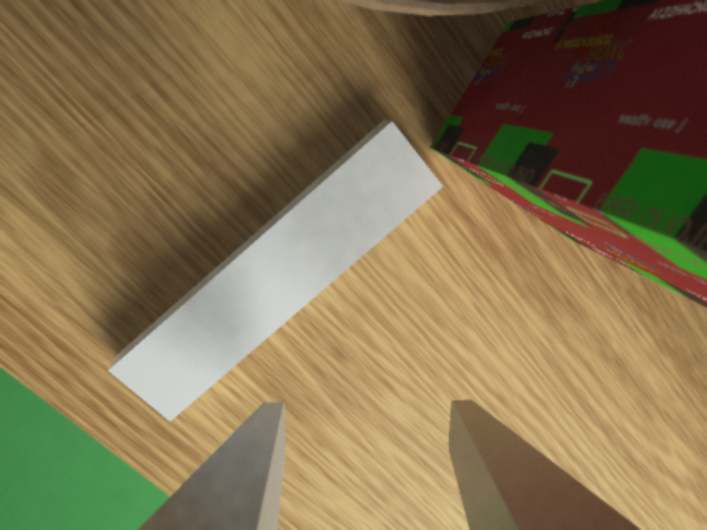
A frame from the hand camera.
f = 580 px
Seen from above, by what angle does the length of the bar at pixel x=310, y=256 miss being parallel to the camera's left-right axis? 40°
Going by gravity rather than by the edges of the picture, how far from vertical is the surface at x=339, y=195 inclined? 90°
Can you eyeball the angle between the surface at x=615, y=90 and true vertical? 0°
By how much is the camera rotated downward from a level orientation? 70°
